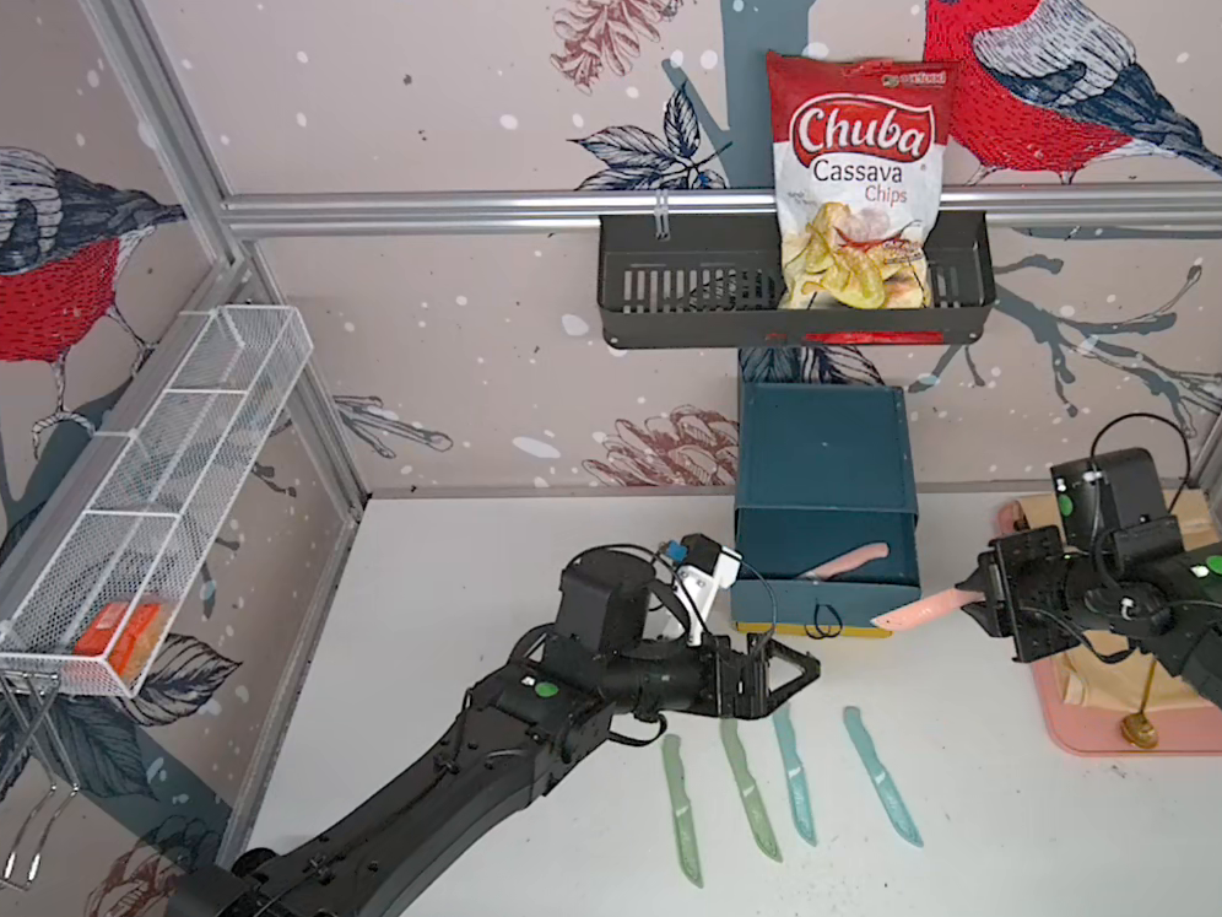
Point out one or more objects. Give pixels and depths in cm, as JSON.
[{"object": "turquoise knife", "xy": [859, 731], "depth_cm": 99.1}, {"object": "horizontal aluminium bar", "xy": [237, 198], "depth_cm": 94.4}, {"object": "black wire basket", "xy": [672, 279], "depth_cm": 95.8}, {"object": "Chuba cassava chips bag", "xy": [860, 146], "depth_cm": 83.5}, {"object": "red packet in rack", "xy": [119, 634], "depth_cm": 64.9}, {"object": "aluminium frame post", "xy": [188, 144], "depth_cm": 87.6}]
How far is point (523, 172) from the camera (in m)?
0.95
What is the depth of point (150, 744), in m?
0.87
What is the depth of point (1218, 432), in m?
1.20
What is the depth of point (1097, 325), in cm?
112.3
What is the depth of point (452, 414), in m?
1.19
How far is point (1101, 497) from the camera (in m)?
0.61
